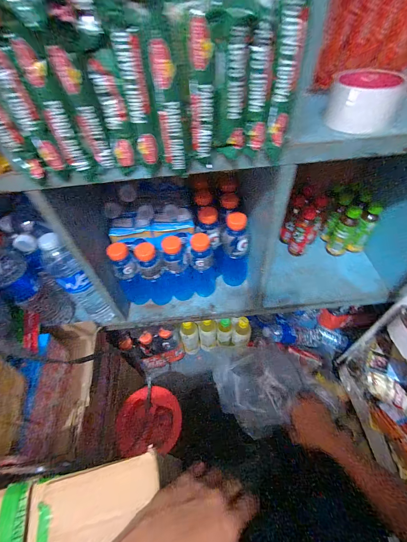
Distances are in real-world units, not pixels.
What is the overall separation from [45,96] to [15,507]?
0.415 metres

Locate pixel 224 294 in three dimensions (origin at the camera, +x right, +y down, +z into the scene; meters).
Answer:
(0.056, 0.063, 0.638)

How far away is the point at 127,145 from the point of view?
27.4 cm

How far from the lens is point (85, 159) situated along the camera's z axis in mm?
286

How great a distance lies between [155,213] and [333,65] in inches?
15.93

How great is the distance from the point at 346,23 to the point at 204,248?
0.418 meters

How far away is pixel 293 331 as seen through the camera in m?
0.822

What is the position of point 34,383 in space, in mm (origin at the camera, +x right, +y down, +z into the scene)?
(-306, 204, 440)

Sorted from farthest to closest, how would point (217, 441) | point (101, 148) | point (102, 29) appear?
1. point (217, 441)
2. point (101, 148)
3. point (102, 29)

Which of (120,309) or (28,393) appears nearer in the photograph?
(28,393)

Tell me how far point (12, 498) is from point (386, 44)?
2.577 ft

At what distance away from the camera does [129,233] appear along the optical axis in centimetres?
53.0

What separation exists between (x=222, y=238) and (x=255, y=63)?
34.3 cm

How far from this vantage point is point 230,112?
25.3 centimetres

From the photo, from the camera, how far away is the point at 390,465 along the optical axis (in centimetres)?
58.9

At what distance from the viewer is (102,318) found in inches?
23.65

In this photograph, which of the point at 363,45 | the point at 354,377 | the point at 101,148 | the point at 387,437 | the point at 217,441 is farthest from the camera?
the point at 354,377

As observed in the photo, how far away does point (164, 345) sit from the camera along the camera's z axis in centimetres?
78.7

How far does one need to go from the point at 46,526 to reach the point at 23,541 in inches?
0.90

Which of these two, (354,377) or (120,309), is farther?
(354,377)

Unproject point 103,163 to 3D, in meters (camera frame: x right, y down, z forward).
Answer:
(-0.119, -0.129, 0.292)

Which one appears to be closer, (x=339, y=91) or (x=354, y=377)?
(x=339, y=91)

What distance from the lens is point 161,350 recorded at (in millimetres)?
798
